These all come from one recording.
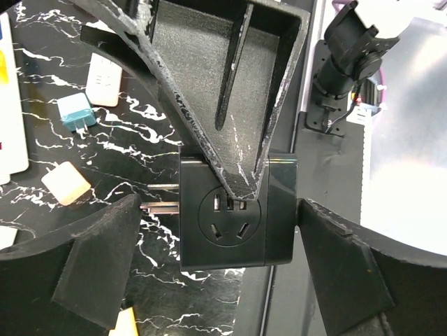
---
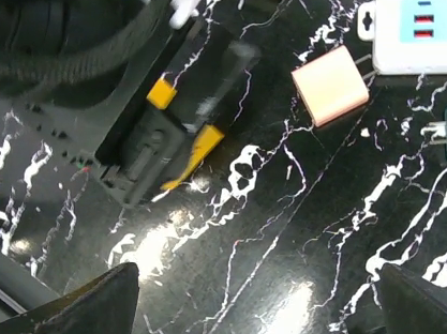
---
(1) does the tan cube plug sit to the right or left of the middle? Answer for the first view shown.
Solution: Left.
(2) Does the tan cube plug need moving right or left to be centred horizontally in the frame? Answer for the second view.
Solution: Left.
